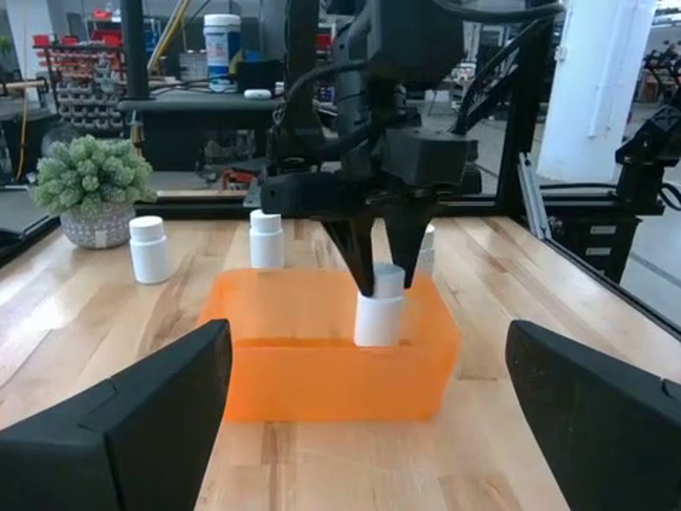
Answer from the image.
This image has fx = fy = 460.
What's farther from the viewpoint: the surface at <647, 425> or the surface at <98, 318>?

the surface at <98, 318>

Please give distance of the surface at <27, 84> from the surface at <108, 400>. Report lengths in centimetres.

around 408.0 cm

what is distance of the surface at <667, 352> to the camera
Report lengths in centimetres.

around 44.4 cm

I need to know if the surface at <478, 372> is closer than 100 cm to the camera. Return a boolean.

true

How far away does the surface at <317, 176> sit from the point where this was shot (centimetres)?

around 32.7 cm

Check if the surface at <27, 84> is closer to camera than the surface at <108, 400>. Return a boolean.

false

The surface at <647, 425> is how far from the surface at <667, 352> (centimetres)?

around 46.9 cm

